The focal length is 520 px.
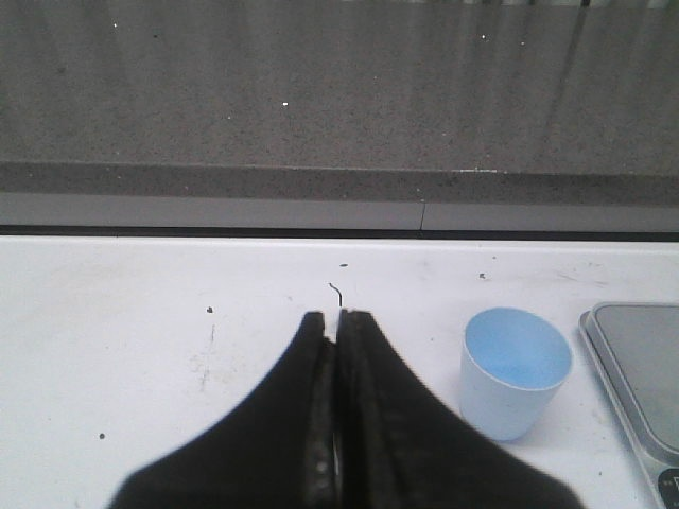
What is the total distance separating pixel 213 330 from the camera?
1.587ft

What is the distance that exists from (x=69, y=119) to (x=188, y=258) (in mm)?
220

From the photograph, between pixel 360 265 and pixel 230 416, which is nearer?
pixel 230 416

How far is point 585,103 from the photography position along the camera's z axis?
671 millimetres

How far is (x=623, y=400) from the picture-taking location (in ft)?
1.33

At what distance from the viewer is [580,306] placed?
0.52 metres

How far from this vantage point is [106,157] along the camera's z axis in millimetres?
540

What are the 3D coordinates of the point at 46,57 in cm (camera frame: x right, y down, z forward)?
(-42.3, -24.9, 75.5)

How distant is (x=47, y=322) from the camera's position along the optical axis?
48.8cm

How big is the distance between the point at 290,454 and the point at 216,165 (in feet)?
1.62

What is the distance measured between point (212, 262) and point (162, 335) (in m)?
0.10

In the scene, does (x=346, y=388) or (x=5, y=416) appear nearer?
(x=346, y=388)

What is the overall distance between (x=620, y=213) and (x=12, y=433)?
0.61 metres

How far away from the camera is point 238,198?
56.2cm

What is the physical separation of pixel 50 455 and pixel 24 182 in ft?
0.96

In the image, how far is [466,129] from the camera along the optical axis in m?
0.61

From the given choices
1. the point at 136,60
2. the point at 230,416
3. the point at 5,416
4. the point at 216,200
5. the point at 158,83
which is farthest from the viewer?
the point at 136,60

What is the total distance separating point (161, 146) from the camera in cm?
56.0

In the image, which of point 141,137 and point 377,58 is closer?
point 141,137

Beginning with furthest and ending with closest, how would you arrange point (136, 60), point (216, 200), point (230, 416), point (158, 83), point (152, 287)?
point (136, 60), point (158, 83), point (216, 200), point (152, 287), point (230, 416)

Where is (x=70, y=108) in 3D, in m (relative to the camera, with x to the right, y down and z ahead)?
(-0.322, -0.146, 0.626)

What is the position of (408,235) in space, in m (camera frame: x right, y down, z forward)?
(0.079, 0.006, 0.600)

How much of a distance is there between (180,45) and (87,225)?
361 mm
